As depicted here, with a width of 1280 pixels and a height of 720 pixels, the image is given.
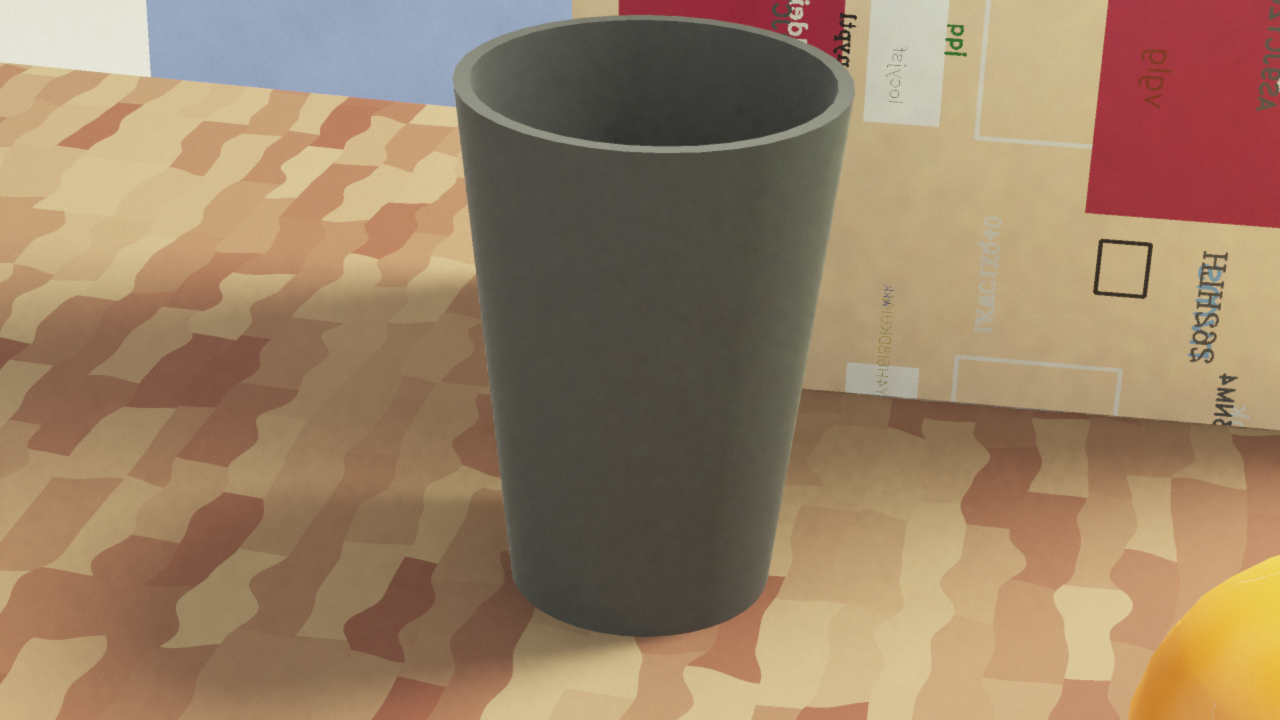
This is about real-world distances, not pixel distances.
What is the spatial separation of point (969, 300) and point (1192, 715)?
20.5cm

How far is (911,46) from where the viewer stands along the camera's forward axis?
1.792ft

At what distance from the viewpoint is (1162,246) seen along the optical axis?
21.96 inches

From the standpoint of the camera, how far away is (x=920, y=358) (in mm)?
578

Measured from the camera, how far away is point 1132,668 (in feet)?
1.59

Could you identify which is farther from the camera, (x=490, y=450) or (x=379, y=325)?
(x=379, y=325)

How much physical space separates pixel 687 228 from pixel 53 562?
15.5 centimetres

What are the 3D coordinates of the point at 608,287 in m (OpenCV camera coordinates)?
(-0.006, -0.013, 0.450)

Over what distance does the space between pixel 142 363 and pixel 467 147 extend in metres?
0.16

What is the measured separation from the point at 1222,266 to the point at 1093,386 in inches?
1.58

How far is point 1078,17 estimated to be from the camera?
1.766 ft

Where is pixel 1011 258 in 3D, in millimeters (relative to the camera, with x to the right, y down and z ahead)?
(82, -22, 564)

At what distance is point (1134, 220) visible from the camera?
556 millimetres

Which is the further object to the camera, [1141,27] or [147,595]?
[1141,27]

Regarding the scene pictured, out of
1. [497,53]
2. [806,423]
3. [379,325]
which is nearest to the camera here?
[497,53]

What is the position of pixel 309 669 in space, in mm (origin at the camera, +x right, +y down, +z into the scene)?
(-62, 58, 477)

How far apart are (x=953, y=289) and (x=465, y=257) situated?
0.14 m

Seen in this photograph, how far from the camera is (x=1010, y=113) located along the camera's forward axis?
550 millimetres

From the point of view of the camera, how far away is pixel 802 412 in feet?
1.89

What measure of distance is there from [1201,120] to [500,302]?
0.554 feet

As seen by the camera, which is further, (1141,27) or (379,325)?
(379,325)

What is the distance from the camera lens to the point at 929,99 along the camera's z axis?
551 mm

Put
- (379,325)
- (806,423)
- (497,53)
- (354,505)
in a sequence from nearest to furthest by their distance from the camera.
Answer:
(497,53)
(354,505)
(806,423)
(379,325)
